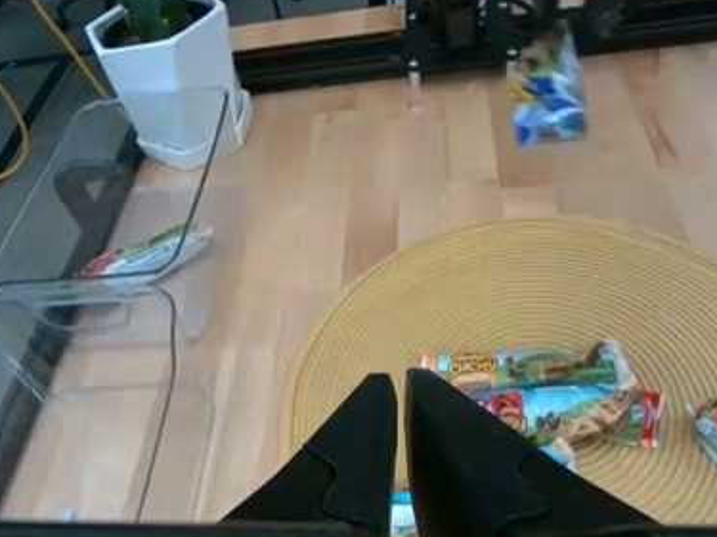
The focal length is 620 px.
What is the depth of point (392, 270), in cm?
53.9
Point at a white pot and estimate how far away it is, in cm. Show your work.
Location: (157, 73)
Endpoints: (123, 102), (230, 52)
Span in the image = √((230 - 123)² + (102 - 52)²) = 118 px
Real span ≈ 12.1 cm
Distance = focal length · real span / span in the image = 620 · 12.1 / 118 = 63.6 cm
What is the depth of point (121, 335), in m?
0.543
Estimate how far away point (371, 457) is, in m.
0.071
